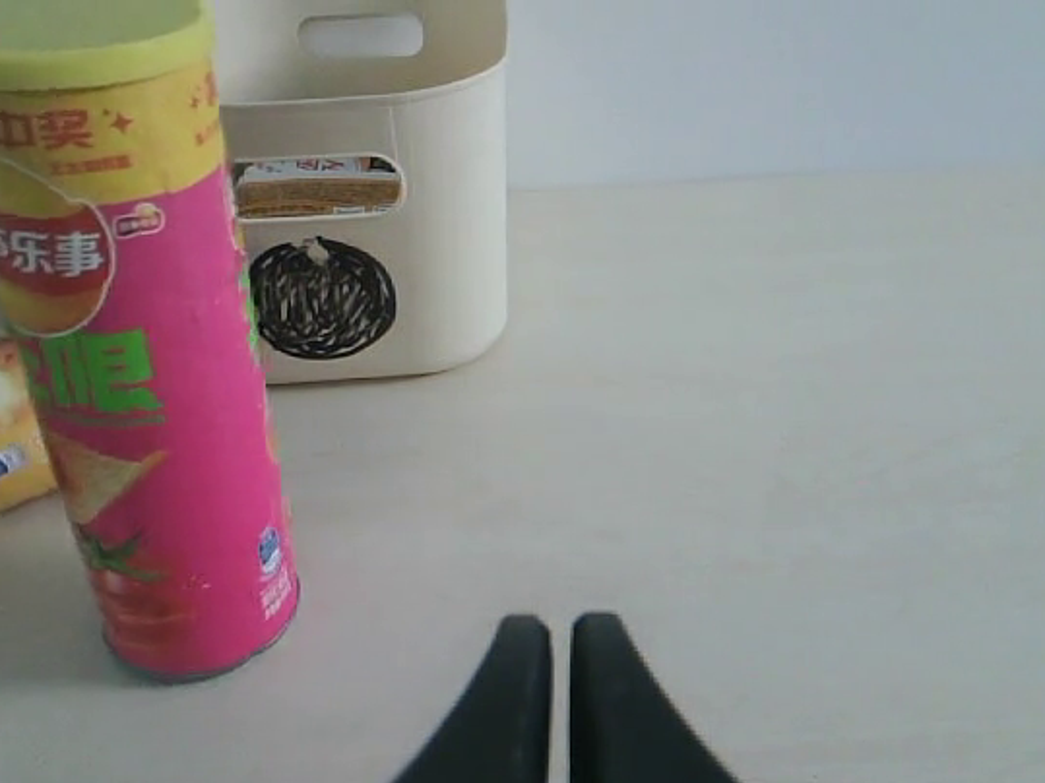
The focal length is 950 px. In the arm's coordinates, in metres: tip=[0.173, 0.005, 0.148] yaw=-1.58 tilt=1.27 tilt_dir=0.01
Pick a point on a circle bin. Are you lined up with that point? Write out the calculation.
Circle bin: pixel (367, 146)
Where the gripper would land, going straight down: below the image
Error right in the image ≈ -0.084 m
Error up in the image ≈ 0.301 m
Image right, in the arm's axes = (cos(yaw), sin(yaw)) = (cos(-1.58), sin(-1.58)) = (-0.009, -1.000)
Image up, in the arm's axes = (-sin(yaw), cos(yaw)) = (1.000, -0.009)
Move = error right * image right + error up * image up = -0.084 * (-0.009, -1.000) + 0.301 * (1.000, -0.009) = (0.302, 0.081) m
Goal = tip + move = (0.173, 0.005) + (0.302, 0.081) = (0.475, 0.086) m
Distance to move = sqrt(0.302^2 + 0.081^2) = 0.313 m
Lined up (within 0.02 m)? 0.313 >= 0.02, so no
